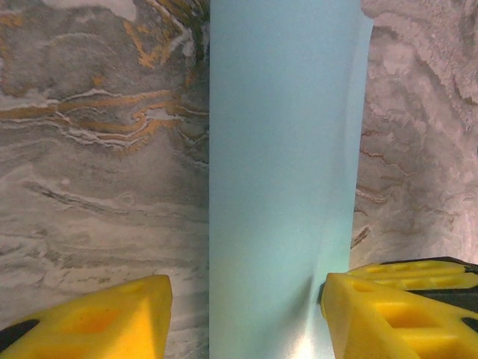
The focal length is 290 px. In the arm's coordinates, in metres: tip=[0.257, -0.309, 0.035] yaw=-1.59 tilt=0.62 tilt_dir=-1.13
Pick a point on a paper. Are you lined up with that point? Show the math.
Paper: pixel (281, 187)
Where the gripper would land if it went straight down: (227, 273)
Gap right in the picture ~ 0.018 m
Gap up in the picture ~ 0.029 m
Picture right, in the arm's axes = (cos(yaw), sin(yaw)) = (cos(-1.59), sin(-1.59)) = (-0.019, -1.000)
Picture up, in the arm's axes = (-sin(yaw), cos(yaw)) = (1.000, -0.019)
Move = gap right * picture right + gap up * picture up = 0.018 * (-0.019, -1.000) + 0.029 * (1.000, -0.019) = (0.029, -0.019) m
Goal = tip + move = (0.257, -0.309) + (0.029, -0.019) = (0.286, -0.328) m
Distance to move = sqrt(0.029**2 + (-0.019)**2) = 0.035 m
Lined up (within 0.02 m)? 0.035 >= 0.02, so no
